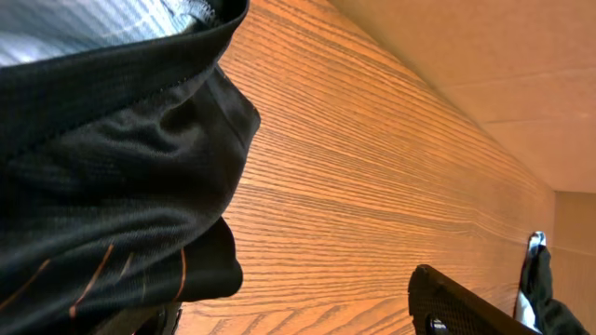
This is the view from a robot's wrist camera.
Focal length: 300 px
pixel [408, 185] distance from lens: 35 centimeters
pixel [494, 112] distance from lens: 42 centimeters
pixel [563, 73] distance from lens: 29 centimeters
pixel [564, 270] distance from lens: 87 centimeters
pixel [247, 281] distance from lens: 21 centimeters
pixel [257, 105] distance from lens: 21 centimeters
